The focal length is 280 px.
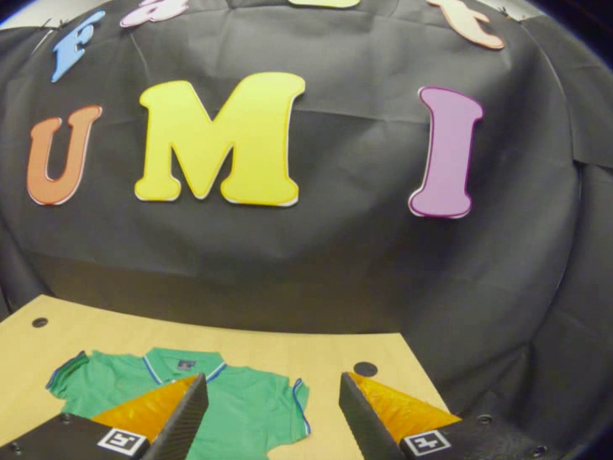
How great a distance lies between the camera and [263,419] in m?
0.339

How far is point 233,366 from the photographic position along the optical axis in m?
0.472

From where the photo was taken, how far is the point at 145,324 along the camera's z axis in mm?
555

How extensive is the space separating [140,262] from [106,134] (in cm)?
36.7

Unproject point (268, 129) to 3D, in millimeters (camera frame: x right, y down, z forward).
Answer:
(-67, -222, 482)

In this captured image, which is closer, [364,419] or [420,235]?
[364,419]

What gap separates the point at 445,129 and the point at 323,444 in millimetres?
683

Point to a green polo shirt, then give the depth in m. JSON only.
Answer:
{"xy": [233, 443], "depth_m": 0.272}

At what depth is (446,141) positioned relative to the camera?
0.471 meters

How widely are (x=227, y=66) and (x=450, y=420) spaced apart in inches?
26.35

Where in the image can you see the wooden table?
[6,351]

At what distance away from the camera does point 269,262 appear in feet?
1.745

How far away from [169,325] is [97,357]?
222 millimetres

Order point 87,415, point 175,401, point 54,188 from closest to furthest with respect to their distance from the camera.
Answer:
point 175,401 < point 87,415 < point 54,188

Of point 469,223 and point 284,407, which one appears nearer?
point 284,407

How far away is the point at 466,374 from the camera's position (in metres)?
0.582

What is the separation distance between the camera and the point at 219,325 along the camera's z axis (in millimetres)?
603

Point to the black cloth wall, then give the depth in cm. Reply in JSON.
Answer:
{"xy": [325, 269], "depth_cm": 54.9}

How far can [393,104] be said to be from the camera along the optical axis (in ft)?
1.575

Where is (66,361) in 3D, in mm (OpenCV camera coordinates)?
(-503, 301, 329)
